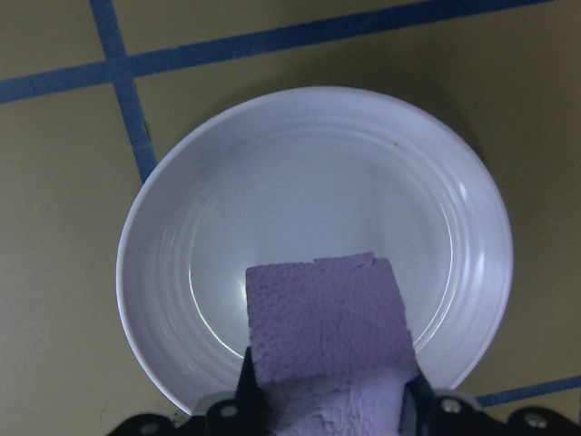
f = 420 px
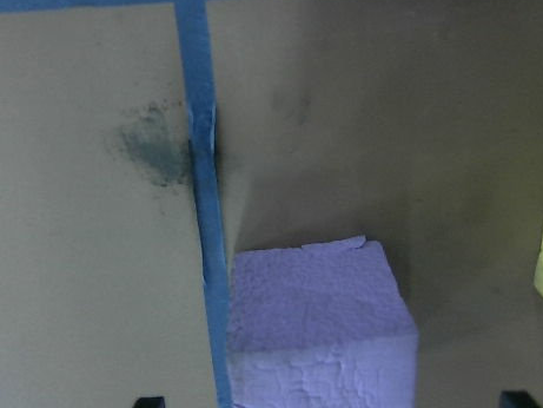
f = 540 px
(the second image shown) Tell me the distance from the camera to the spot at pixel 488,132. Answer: It's 0.192 m away.
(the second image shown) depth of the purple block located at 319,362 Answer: 0.158 m.
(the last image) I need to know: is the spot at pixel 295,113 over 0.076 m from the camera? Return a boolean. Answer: true
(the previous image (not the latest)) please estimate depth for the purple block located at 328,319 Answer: Roughly 0.139 m.
